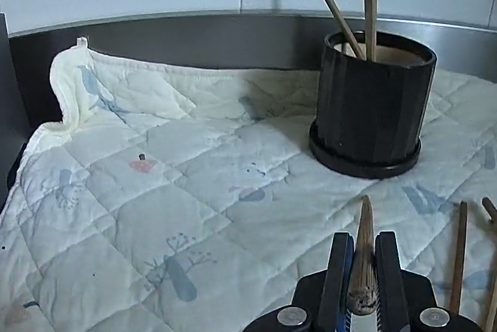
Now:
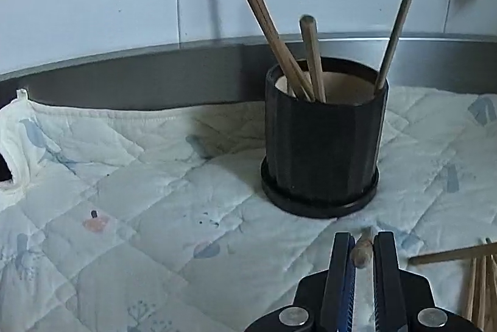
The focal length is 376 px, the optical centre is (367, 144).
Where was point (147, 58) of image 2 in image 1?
[209, 20]
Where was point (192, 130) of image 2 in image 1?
[245, 91]
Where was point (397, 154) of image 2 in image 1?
[438, 132]
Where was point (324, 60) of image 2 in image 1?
[379, 32]
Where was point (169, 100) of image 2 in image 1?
[225, 61]
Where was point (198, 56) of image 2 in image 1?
[258, 22]
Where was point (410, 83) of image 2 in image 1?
[454, 69]
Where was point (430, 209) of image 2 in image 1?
[467, 180]
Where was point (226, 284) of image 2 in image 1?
[268, 225]
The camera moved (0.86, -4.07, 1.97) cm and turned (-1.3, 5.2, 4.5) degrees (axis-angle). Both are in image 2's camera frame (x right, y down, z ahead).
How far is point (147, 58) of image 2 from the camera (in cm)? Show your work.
Match in image 1: (209, 20)
Lens distortion: too large to triangulate
Depth ≈ 32.0 cm
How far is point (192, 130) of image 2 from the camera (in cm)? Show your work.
Match in image 1: (245, 91)
Lens distortion: too large to triangulate
Depth ≈ 36.9 cm
